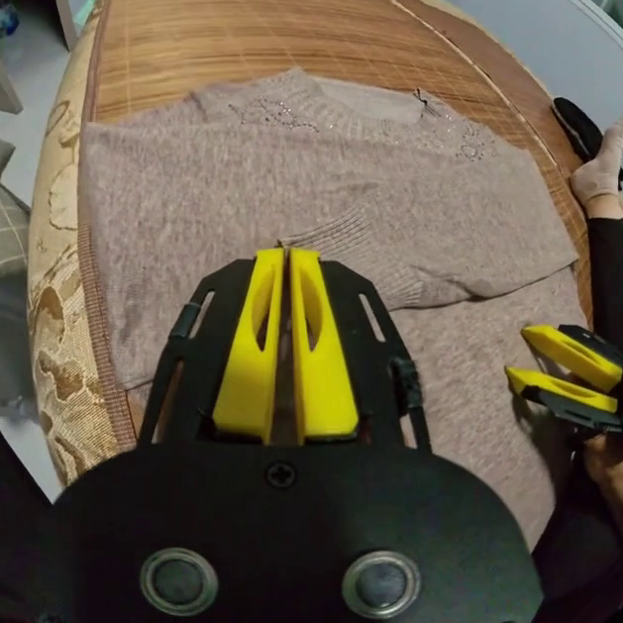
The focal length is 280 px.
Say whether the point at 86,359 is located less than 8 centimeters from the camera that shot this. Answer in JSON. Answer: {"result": false}
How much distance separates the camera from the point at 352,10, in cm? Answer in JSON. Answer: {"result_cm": 40.6}
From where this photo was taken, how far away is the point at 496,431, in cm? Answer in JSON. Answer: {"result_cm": 24.6}
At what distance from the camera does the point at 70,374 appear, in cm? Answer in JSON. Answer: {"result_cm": 15.3}
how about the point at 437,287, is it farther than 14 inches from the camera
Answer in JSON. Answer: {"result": false}
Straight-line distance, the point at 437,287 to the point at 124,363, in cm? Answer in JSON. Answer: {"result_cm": 26.0}
